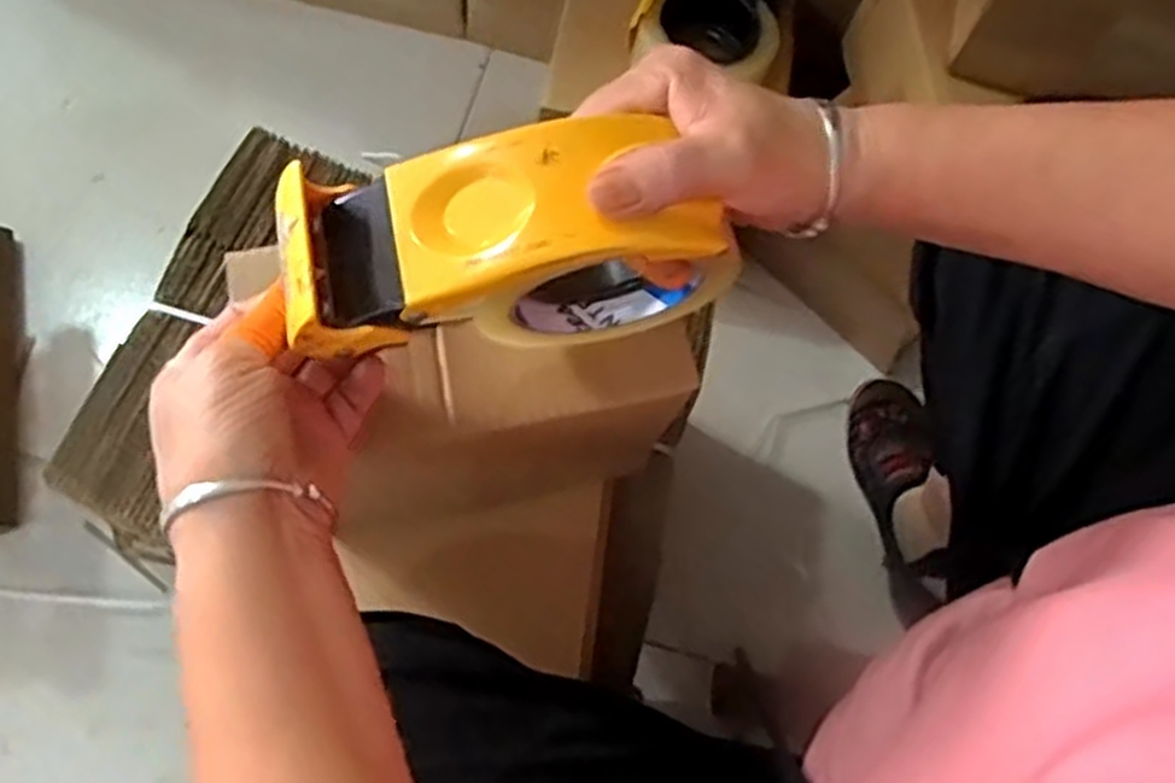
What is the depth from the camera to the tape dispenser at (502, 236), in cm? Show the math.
Edges: (278, 254), (724, 213)
Actual span parallel to the image plane ≈ 17.9 cm
Apparent span = √((724 - 278)² + (254 - 213)²) = 448 px
Focal length ≈ 940 px
Distance from the camera = focal length × actual span / apparent span = 940 × 17.9 / 448 = 37.6 cm
